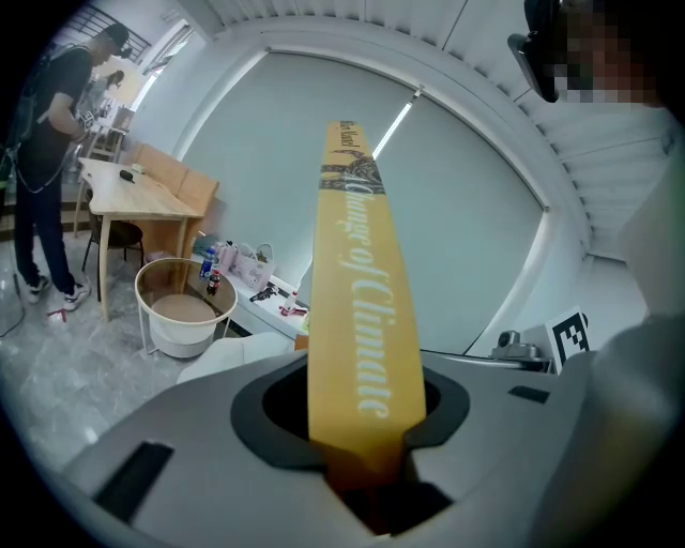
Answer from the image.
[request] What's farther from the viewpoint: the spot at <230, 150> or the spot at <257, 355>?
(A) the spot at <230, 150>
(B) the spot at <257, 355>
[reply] (A)
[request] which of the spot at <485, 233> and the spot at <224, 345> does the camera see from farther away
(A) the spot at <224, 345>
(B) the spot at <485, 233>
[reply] (B)
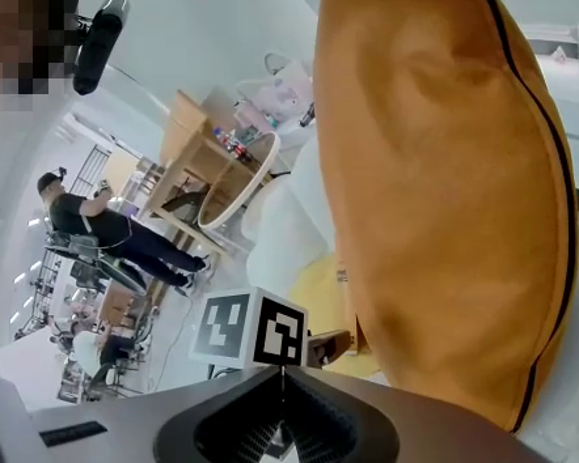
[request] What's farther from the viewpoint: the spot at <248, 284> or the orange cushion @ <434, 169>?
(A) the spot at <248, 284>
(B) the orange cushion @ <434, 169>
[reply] (A)
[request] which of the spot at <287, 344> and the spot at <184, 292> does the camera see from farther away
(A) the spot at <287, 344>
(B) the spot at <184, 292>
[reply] (B)
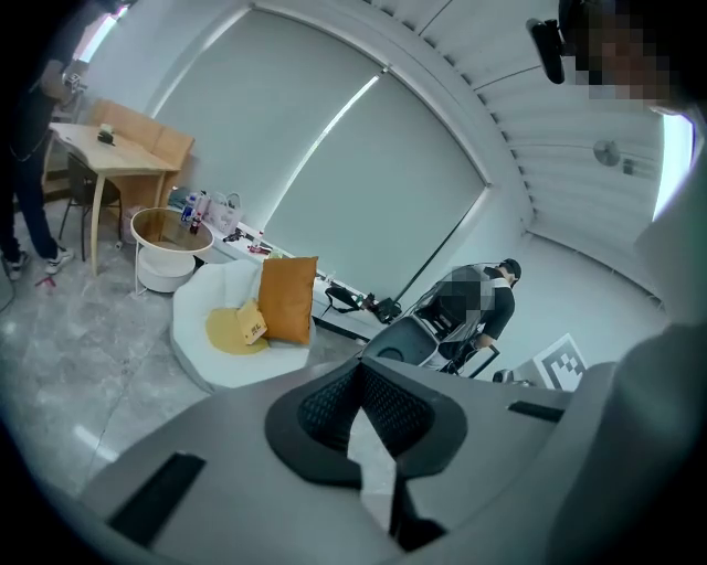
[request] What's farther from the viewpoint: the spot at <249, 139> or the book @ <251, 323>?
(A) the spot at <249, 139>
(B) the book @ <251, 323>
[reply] (A)
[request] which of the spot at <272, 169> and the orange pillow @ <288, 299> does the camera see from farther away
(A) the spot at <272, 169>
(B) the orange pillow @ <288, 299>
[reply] (A)
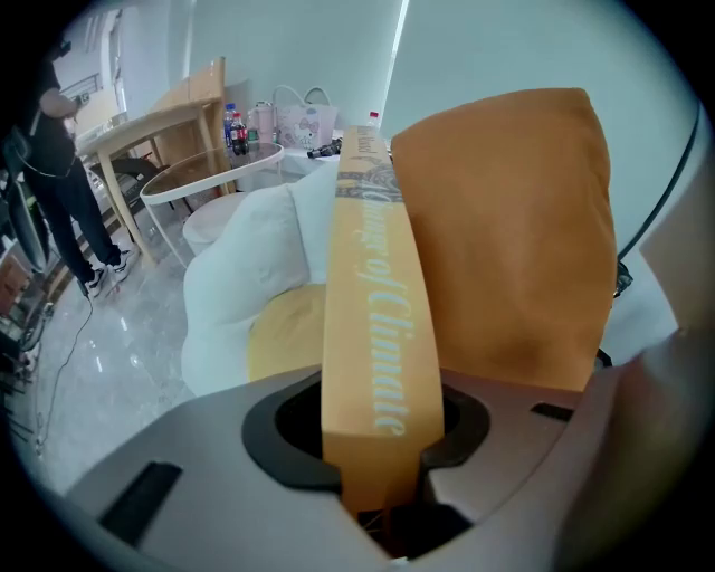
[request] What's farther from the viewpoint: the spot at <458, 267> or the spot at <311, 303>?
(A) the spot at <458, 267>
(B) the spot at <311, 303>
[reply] (B)
